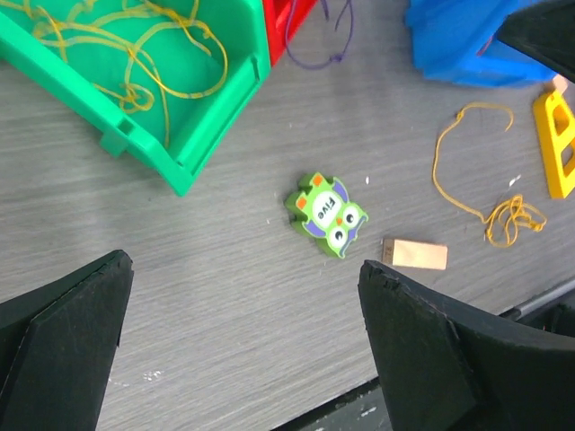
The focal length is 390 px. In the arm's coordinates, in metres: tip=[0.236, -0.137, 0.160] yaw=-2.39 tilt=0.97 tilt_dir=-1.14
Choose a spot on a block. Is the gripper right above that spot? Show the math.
Block: pixel (406, 253)
Where the gripper would land: (159, 246)
Offset right in the image: about 0.236 m
Offset up in the image: about -0.011 m
Image right, in the arm's axes = (cos(yaw), sin(yaw)) = (cos(-2.39), sin(-2.39)) = (-0.731, -0.683)
Image up, in the arm's axes = (-sin(yaw), cos(yaw)) = (0.683, -0.731)
Move = offset right * image right + offset up * image up = 0.236 * (-0.731, -0.683) + (-0.011) * (0.683, -0.731) = (-0.180, -0.153) m
Target = tip + move = (0.236, -0.137) + (-0.180, -0.153) = (0.056, -0.290) m
Distance to move = sqrt((-0.180)^2 + (-0.153)^2) = 0.236 m
Lined up (within 0.02 m)? 0.236 >= 0.02, so no
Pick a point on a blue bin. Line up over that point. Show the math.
Blue bin: pixel (459, 54)
Where the gripper would land: (159, 246)
Offset right in the image: about 0.247 m
Offset up in the image: about 0.168 m
Image right, in the arm's axes = (cos(yaw), sin(yaw)) = (cos(-2.39), sin(-2.39)) = (-0.731, -0.683)
Image up, in the arm's axes = (-sin(yaw), cos(yaw)) = (0.683, -0.731)
Move = offset right * image right + offset up * image up = 0.247 * (-0.731, -0.683) + 0.168 * (0.683, -0.731) = (-0.066, -0.292) m
Target = tip + move = (0.236, -0.137) + (-0.066, -0.292) = (0.170, -0.429) m
Distance to move = sqrt((-0.066)^2 + (-0.292)^2) = 0.299 m
Lined up before the move (within 0.02 m)? 0.299 >= 0.02, so no
